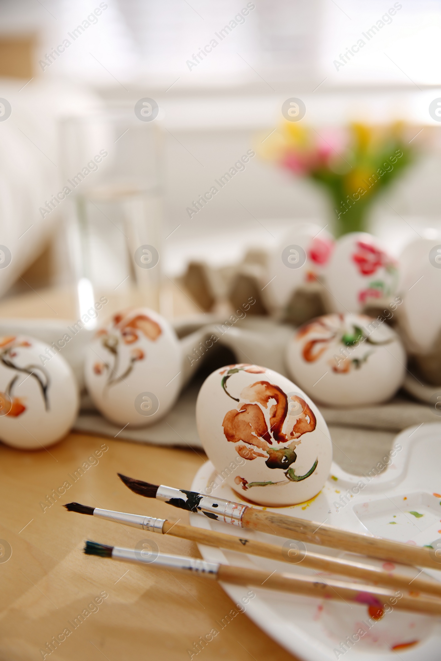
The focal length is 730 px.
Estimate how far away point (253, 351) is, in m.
0.353
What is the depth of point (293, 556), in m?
0.227
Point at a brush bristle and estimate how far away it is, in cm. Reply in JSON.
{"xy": [140, 486], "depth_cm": 25.2}
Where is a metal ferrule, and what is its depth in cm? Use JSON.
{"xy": [167, 560], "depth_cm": 22.8}
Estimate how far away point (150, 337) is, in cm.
31.9
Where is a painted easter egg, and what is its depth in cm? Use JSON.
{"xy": [263, 435], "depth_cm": 25.0}
